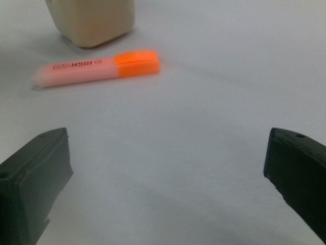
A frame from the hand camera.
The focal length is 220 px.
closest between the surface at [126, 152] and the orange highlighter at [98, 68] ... The surface at [126, 152]
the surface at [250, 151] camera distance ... 153 millimeters
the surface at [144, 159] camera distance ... 150 millimeters
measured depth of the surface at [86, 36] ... 226 millimeters
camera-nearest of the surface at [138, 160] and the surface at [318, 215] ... The surface at [318, 215]
